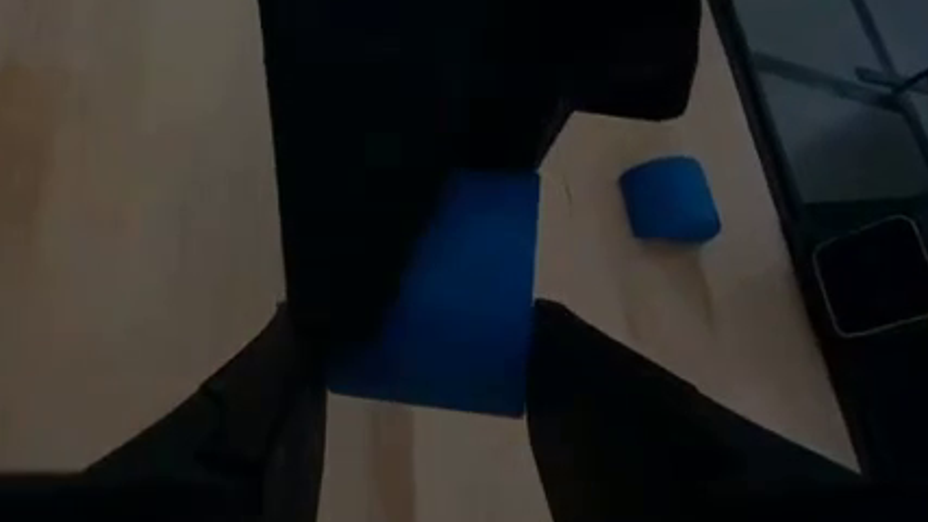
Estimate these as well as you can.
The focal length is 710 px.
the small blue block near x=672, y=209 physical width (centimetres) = 3.3
